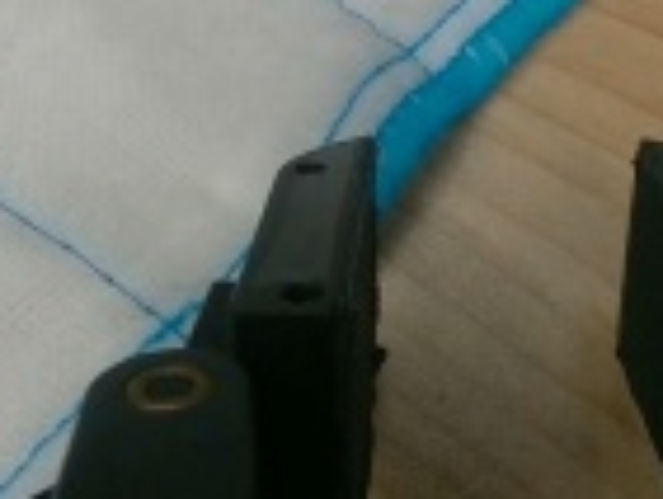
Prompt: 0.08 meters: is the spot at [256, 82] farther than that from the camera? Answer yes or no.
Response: yes

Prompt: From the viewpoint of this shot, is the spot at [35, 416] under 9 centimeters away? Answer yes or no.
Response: no

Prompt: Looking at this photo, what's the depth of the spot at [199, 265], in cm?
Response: around 12.2 centimeters

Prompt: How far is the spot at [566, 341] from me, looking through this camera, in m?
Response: around 0.115 meters

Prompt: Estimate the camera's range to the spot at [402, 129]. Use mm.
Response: around 128 millimeters

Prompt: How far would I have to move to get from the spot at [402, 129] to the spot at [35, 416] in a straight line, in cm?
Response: around 5.4 centimeters

